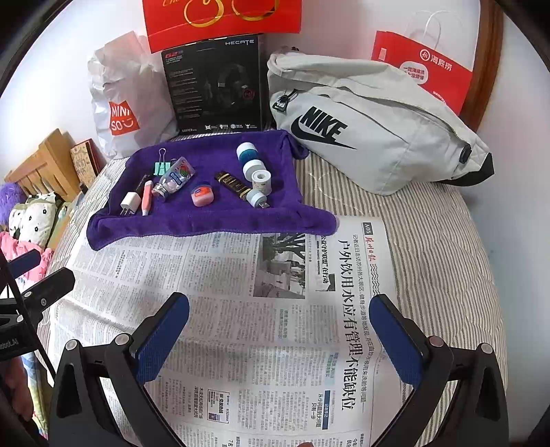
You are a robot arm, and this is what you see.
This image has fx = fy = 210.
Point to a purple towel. [206, 227]
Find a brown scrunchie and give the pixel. no brown scrunchie visible
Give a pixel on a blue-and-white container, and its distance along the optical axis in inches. [249, 158], 13 inches
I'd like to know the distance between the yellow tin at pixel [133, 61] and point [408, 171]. not in this picture
